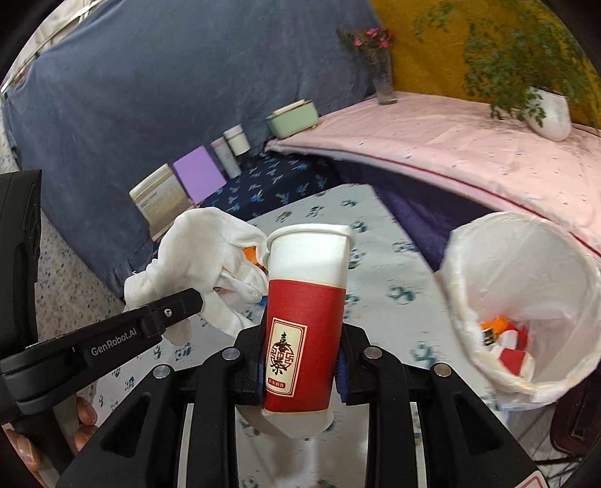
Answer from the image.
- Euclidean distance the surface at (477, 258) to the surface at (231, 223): 0.327m
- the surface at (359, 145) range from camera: 0.509m
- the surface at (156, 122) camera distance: 0.712m
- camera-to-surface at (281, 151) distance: 0.921m
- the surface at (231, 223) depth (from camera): 0.170m
